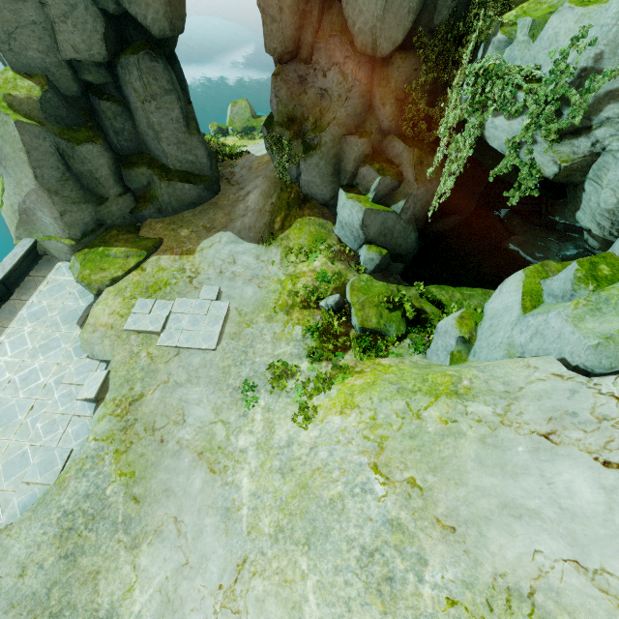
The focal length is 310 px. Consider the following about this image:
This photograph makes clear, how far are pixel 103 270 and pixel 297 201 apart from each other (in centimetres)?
974

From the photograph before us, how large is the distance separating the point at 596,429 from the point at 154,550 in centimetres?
1081

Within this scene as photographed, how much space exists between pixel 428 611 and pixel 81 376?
1328cm

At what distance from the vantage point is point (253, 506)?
27.4 ft

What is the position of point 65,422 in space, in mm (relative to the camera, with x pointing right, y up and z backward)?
(-8846, -4081, -11211)

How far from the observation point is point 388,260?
13.6m

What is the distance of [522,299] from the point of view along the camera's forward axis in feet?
24.4

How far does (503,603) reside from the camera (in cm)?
456

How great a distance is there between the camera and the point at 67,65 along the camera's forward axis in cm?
1344

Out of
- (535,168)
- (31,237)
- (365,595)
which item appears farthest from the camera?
(31,237)

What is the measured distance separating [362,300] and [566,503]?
8359mm

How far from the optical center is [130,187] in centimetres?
1672

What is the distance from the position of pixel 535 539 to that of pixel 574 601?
0.71 m

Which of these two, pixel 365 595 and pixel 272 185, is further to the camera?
pixel 272 185

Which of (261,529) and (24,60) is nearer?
(261,529)

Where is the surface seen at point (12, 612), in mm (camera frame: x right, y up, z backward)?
(-7718, -7868, -8031)

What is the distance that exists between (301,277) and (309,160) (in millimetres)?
5151

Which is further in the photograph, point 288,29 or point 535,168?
point 288,29

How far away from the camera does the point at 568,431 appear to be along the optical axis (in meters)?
5.23

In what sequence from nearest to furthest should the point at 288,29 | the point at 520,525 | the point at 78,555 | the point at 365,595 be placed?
the point at 520,525 → the point at 365,595 → the point at 78,555 → the point at 288,29

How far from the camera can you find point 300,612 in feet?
19.7

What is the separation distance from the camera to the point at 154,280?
14.5 m

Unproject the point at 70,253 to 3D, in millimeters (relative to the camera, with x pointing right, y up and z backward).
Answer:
(-12115, 2815, -15664)
